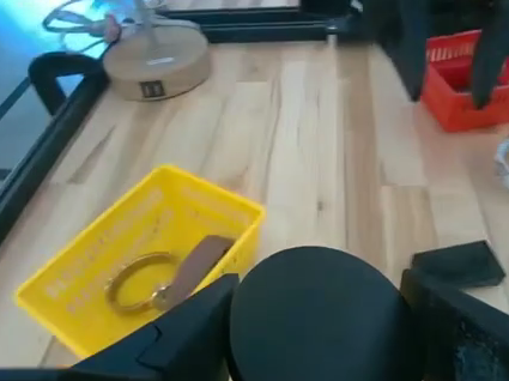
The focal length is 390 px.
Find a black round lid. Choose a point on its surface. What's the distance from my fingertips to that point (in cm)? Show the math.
Where the fingertips would meet: at (324, 287), depth ≈ 11.0 cm
Black round lid: at (327, 358), depth ≈ 8.3 cm
Forward = object depth - fingertip depth = 8.3 - 11.0 = -2.7 cm
Right of the fingertips ≈ -0.2 cm
Down from the fingertips ≈ 1.1 cm
Distance = sqrt(forward^2 + right^2 + down^2) = sqrt((-2.7)^2 + (-0.2)^2 + 1.1^2) = 2.9 cm
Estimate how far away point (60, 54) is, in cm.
49.7
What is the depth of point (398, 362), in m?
0.085
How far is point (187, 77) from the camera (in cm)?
49.8
